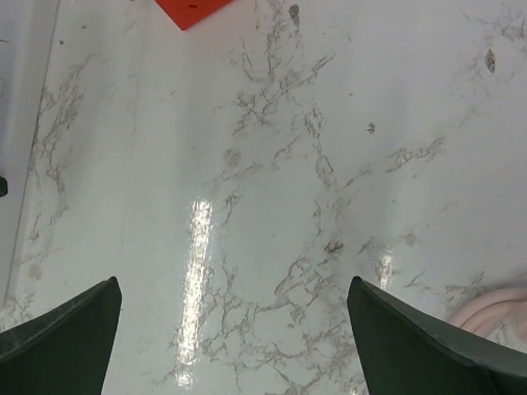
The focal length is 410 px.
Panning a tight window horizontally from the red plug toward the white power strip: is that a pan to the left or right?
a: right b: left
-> b: left
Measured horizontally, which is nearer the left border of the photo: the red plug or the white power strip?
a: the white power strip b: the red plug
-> a: the white power strip
